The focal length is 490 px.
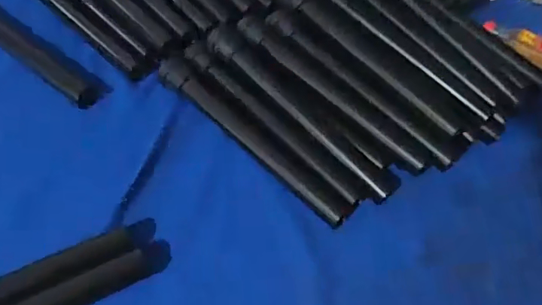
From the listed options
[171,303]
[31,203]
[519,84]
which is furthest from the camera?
[519,84]

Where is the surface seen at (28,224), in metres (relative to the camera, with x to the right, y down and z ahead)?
(-0.228, 0.067, 0.462)

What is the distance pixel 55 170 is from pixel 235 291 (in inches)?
8.58

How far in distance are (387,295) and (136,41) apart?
0.383 metres

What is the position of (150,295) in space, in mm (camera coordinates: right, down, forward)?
(-96, 114, 397)

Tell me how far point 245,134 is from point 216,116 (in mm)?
38

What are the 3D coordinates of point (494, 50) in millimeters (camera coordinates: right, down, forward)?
(263, -121, 573)

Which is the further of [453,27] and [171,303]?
[453,27]

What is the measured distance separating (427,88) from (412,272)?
0.203 m

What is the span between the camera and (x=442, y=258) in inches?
17.14

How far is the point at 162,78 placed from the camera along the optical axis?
525 millimetres

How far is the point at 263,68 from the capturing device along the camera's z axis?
51.5 centimetres

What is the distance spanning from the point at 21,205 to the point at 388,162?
1.156 ft

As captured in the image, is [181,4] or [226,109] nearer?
[226,109]

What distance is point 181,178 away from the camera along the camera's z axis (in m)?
0.461

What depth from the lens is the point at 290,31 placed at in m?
0.546

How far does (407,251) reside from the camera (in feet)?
1.426

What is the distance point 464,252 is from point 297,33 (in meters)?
0.283

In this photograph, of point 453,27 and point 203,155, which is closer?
point 203,155

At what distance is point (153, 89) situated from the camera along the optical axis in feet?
1.724

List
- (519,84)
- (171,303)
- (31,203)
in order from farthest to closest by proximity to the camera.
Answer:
(519,84) → (31,203) → (171,303)

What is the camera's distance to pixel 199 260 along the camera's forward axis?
0.418m

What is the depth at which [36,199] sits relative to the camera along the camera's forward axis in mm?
469
